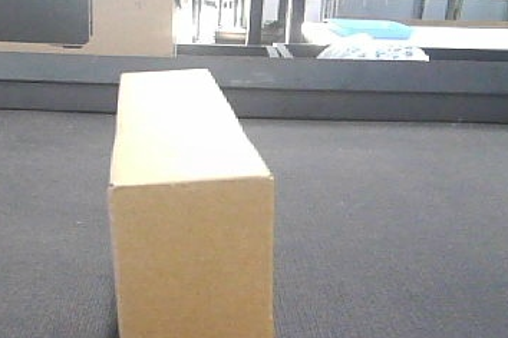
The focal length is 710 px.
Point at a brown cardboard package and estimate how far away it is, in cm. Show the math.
Position in the image: (190, 229)
Opposite edges: (112, 249), (273, 249)
Span in the image = 273 - 112 = 161 px
Physical span ≈ 5.6 cm
Distance = focal length * physical span / span in the image = 710 * 5.6 / 161 = 24.7 cm
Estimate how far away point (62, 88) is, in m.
0.958
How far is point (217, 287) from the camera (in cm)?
26.0
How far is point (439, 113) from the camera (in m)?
0.969
